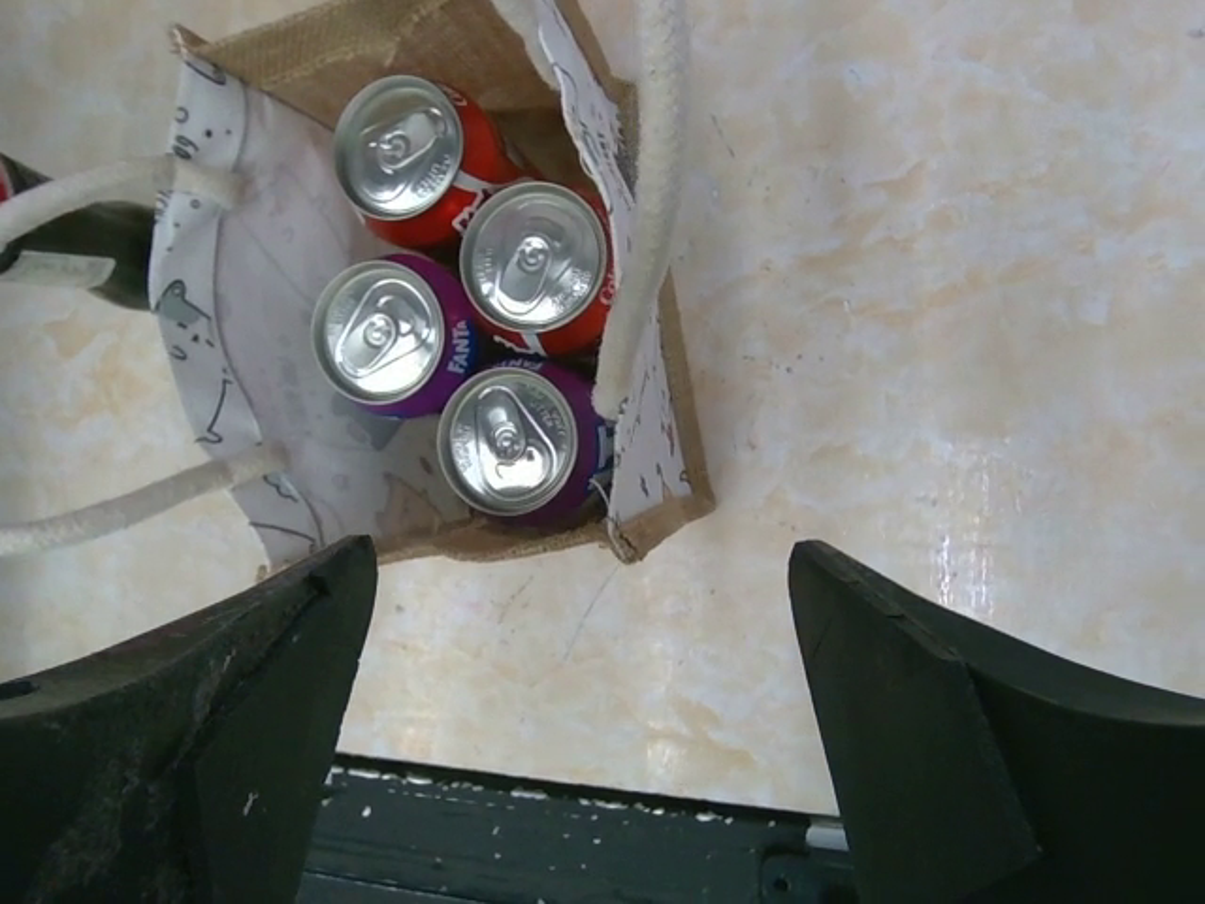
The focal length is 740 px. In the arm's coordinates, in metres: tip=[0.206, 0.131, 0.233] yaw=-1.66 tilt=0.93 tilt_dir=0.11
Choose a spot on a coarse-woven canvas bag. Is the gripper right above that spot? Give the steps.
Coarse-woven canvas bag: at (257, 226)
Where the gripper would land: (658, 531)
Gap right in the image ≈ -0.170 m
Gap up in the image ≈ 0.118 m
Image right, in the arm's axes = (cos(yaw), sin(yaw)) = (cos(-1.66), sin(-1.66)) = (-0.089, -0.996)
Image up, in the arm's axes = (-sin(yaw), cos(yaw)) = (0.996, -0.089)
Move = gap right · image right + gap up · image up = -0.170 · (-0.089, -0.996) + 0.118 · (0.996, -0.089) = (0.133, 0.159) m
Target = tip + move = (0.206, 0.131) + (0.133, 0.159) = (0.339, 0.290) m
Length of the move = √(0.133² + 0.159²) = 0.207 m
Lined up (within 0.02 m)? 0.207 ≥ 0.02, so no
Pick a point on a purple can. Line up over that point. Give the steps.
Purple can: at (396, 334)
Where the gripper would land: (658, 531)
Gap right in the image ≈ -0.103 m
Gap up in the image ≈ 0.070 m
Image right, in the arm's axes = (cos(yaw), sin(yaw)) = (cos(-1.66), sin(-1.66)) = (-0.089, -0.996)
Image up, in the arm's axes = (-sin(yaw), cos(yaw)) = (0.996, -0.089)
Move = gap right · image right + gap up · image up = -0.103 · (-0.089, -0.996) + 0.070 · (0.996, -0.089) = (0.079, 0.096) m
Target = tip + move = (0.206, 0.131) + (0.079, 0.096) = (0.285, 0.227) m
Length of the move = √(0.079² + 0.096²) = 0.124 m
Already lined up (within 0.02 m)? 0.124 ≥ 0.02, so no
